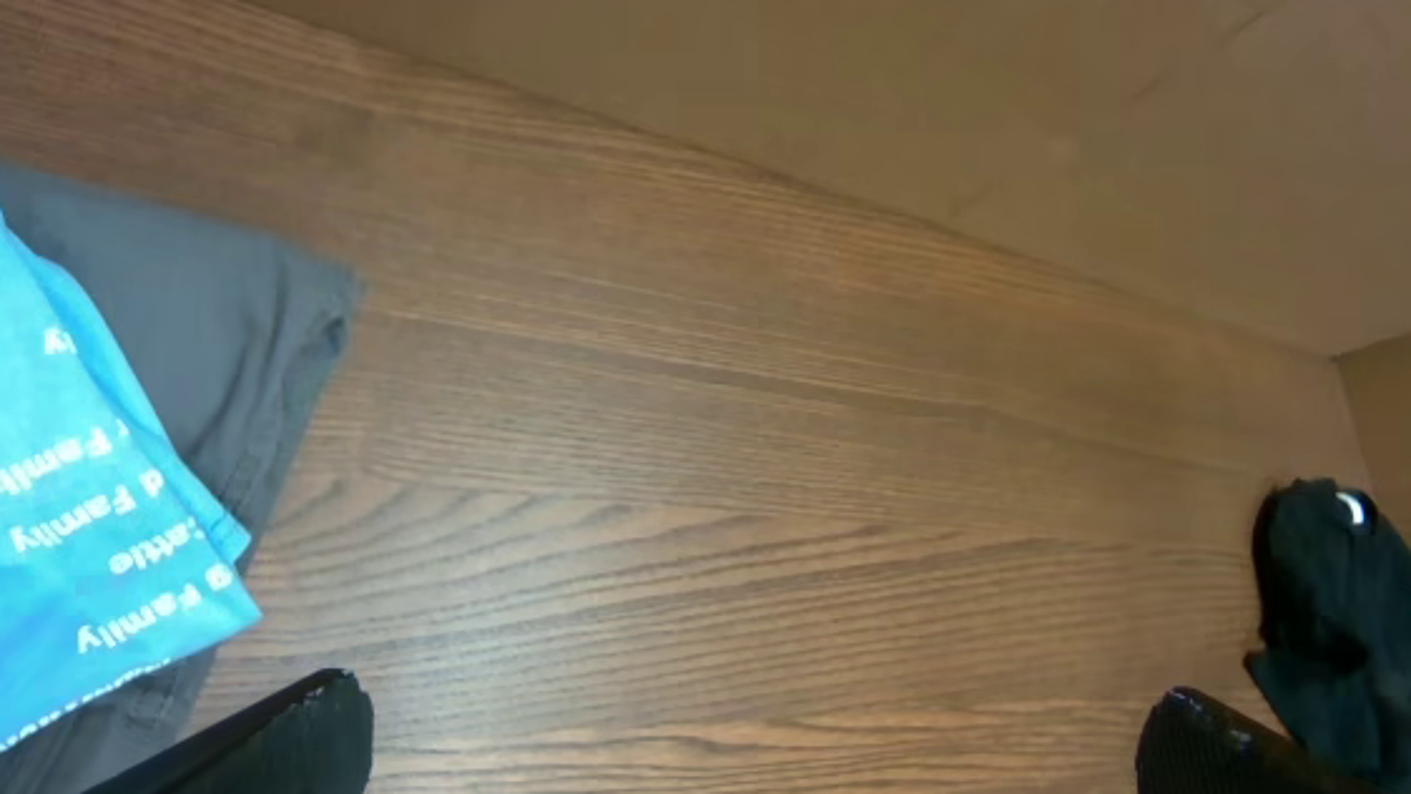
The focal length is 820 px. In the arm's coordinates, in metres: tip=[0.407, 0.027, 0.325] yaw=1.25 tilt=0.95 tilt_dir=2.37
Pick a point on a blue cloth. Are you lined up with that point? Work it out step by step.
Blue cloth: pixel (101, 541)
Where the gripper would land if it went straight down: (365, 726)
Gap right in the image ≈ -0.101 m
Gap up in the image ≈ 0.056 m
Image right, in the arm's axes = (cos(yaw), sin(yaw)) = (cos(1.25), sin(1.25)) = (0.315, 0.949)
Image up, in the arm's axes = (-sin(yaw), cos(yaw)) = (-0.949, 0.315)
Move = gap right × image right + gap up × image up = -0.101 × (0.315, 0.949) + 0.056 × (-0.949, 0.315) = (-0.085, -0.078) m
Goal = tip + move = (0.407, 0.027) + (-0.085, -0.078) = (0.322, -0.051) m
Length of the move = √((-0.085)² + (-0.078)²) = 0.115 m
Lined up (within 0.02 m)? 0.115 ≥ 0.02, so no
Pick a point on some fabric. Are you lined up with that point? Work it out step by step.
Fabric: pixel (224, 307)
Where the gripper would land if it went straight down: (365, 726)
Gap right in the image ≈ -0.084 m
Gap up in the image ≈ 0.148 m
Image right, in the arm's axes = (cos(yaw), sin(yaw)) = (cos(1.25), sin(1.25)) = (0.315, 0.949)
Image up, in the arm's axes = (-sin(yaw), cos(yaw)) = (-0.949, 0.315)
Move = gap right × image right + gap up × image up = -0.084 × (0.315, 0.949) + 0.148 × (-0.949, 0.315) = (-0.167, -0.033) m
Goal = tip + move = (0.407, 0.027) + (-0.167, -0.033) = (0.240, -0.006) m
Length of the move = √((-0.167)² + (-0.033)²) = 0.170 m
Lined up (within 0.02 m)? 0.170 ≥ 0.02, so no
